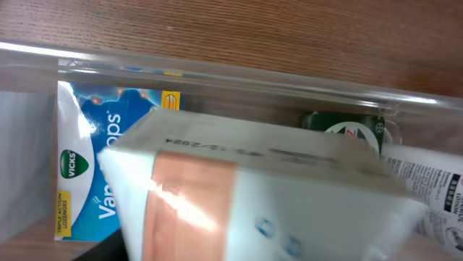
How far is the fingertip position from the bottle seen at (428, 170)?
Answer:
Approx. 14.3 cm
